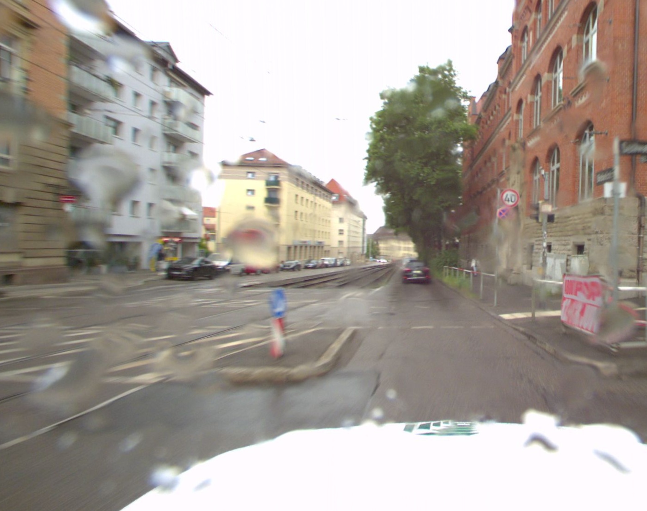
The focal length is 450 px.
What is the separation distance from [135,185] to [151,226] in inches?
147

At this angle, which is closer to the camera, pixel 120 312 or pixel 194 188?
pixel 120 312

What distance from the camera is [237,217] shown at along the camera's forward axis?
7584 cm

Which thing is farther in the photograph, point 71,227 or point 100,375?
point 71,227

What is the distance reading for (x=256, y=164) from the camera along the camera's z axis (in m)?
74.4

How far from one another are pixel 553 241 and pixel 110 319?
50.2 feet

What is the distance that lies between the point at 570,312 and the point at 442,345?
227cm

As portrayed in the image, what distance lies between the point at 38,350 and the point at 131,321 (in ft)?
11.0

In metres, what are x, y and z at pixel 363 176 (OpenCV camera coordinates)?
(4.99, -8.86, 51.57)

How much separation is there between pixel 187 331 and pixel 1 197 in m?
17.3

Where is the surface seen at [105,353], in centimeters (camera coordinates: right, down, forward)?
(-313, 147, 788)

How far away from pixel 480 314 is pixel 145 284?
22423 millimetres

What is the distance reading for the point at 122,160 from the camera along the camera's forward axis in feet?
121

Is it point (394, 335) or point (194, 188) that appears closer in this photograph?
point (394, 335)

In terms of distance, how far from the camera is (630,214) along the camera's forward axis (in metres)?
11.8

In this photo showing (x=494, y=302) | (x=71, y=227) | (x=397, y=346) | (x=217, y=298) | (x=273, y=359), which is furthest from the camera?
(x=71, y=227)

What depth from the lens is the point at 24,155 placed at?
23975 mm

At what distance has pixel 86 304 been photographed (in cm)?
1671

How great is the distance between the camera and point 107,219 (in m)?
33.2

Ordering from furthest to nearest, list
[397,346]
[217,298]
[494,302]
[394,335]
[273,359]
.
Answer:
[217,298] > [494,302] > [394,335] > [397,346] > [273,359]

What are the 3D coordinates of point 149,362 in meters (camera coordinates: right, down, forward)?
(-2.24, 1.45, 6.99)

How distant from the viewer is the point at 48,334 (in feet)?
33.1

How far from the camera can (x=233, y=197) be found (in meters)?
75.9
